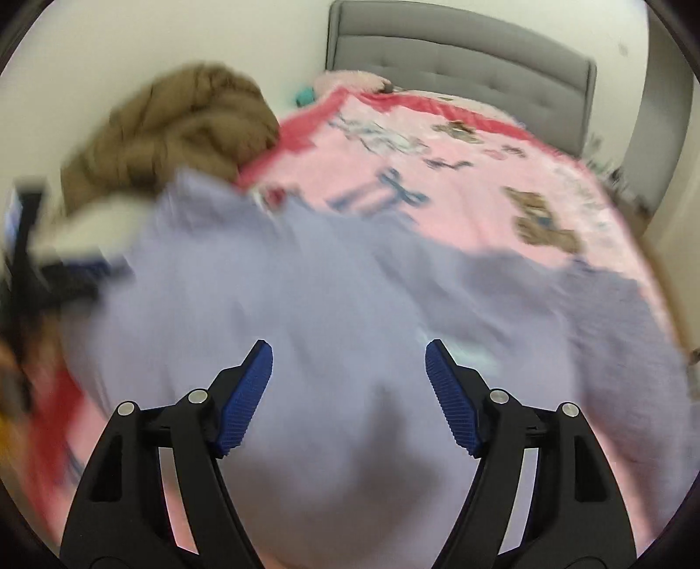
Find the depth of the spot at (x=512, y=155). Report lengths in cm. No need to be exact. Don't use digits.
sixty-nine centimetres
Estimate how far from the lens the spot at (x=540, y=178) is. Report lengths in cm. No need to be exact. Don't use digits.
sixty centimetres
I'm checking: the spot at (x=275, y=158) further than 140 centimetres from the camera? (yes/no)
no
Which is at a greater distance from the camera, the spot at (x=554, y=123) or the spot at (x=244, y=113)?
the spot at (x=554, y=123)
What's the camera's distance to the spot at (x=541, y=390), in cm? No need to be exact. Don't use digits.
nineteen centimetres
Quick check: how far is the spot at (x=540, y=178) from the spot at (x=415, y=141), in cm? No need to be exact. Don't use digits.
thirty-nine centimetres
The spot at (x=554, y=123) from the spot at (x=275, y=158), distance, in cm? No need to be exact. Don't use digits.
one hundred forty-five centimetres
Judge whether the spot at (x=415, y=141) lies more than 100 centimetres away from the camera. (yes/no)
no
